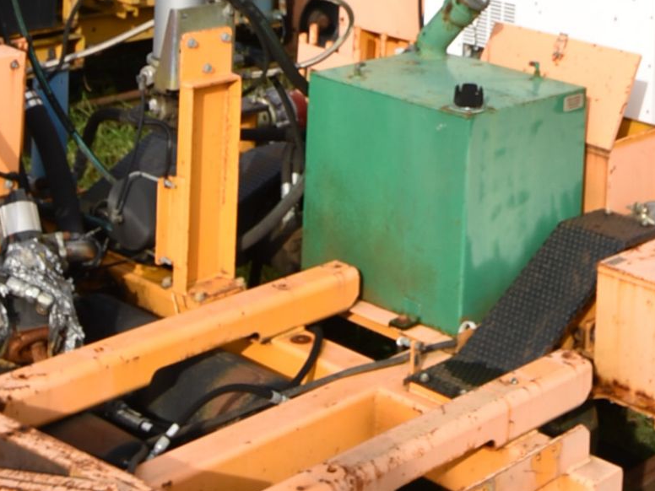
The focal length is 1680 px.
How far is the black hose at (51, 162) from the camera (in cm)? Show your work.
Endpoints: (30, 93), (75, 232)
True span ~ 39.5 cm
Span in the image = sqrt((75 - 30)**2 + (232 - 93)**2) = 146 px
Distance = focal length * true span / span in the image = 1680 * 39.5 / 146 = 454.5 cm
